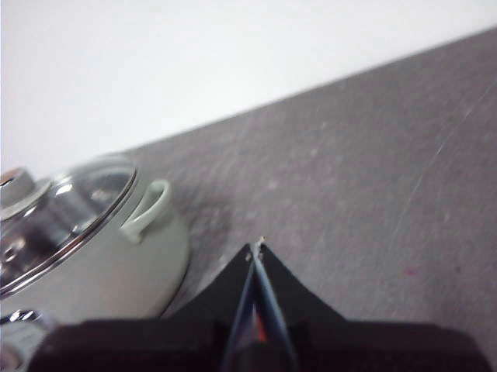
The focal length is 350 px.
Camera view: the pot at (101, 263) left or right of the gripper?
Left
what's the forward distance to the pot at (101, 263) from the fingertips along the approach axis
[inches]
Roughly 6.0 inches
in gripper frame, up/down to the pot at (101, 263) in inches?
4.3 inches down
